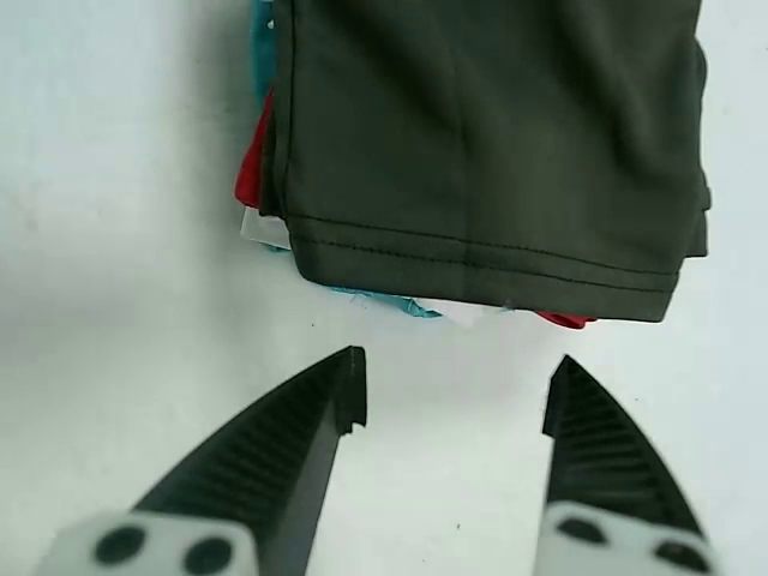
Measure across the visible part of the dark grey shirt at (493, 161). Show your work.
Real size: about 14.6 cm
Edges: (261, 161), (701, 161)
Size in pixels = 701 - 261 = 440 px
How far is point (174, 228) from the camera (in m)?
0.220
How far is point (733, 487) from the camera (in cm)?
26.9
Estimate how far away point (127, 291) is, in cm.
21.6
